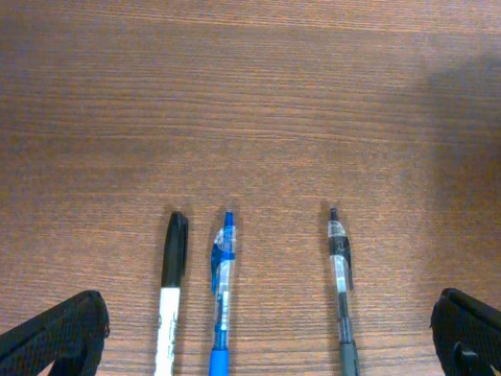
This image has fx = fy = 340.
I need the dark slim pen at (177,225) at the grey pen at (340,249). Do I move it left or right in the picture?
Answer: Right
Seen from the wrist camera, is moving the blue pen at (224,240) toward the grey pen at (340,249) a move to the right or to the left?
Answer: Right
